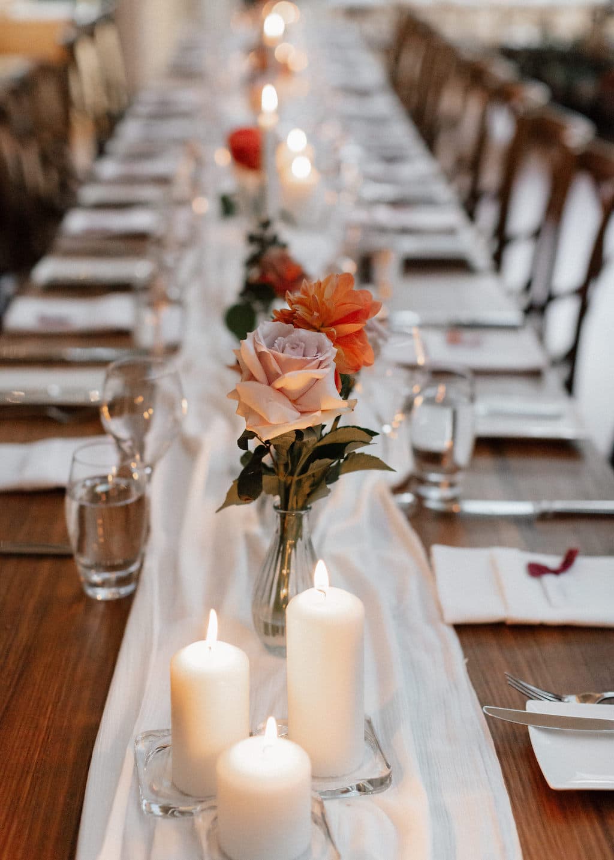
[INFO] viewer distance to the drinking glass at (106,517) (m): 1.31
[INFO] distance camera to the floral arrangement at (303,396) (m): 1.05
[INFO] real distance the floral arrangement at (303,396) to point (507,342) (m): 0.99
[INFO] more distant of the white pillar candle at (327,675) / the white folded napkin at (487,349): white folded napkin
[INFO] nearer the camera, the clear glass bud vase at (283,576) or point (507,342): clear glass bud vase at (283,576)
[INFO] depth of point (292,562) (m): 1.21
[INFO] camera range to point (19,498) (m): 1.52
